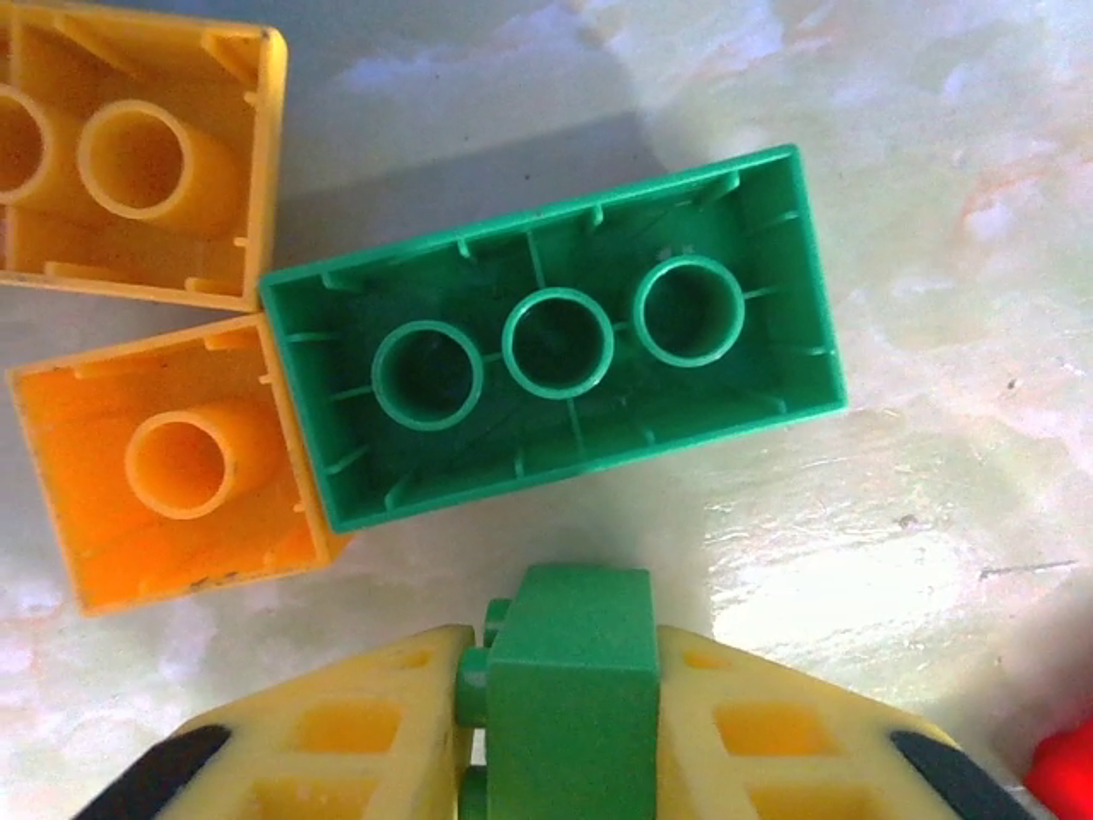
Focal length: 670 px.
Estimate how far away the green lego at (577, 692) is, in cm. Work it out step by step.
Real size: about 2.3 cm
Edge pixels: (456, 692), (658, 692)
Size in pixels = 658 - 456 = 202 px
Distance = focal length * real size / size in pixels = 670 * 2.3 / 202 = 7.6 cm
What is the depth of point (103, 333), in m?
0.10
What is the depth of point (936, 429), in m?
0.10
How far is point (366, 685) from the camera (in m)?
0.07
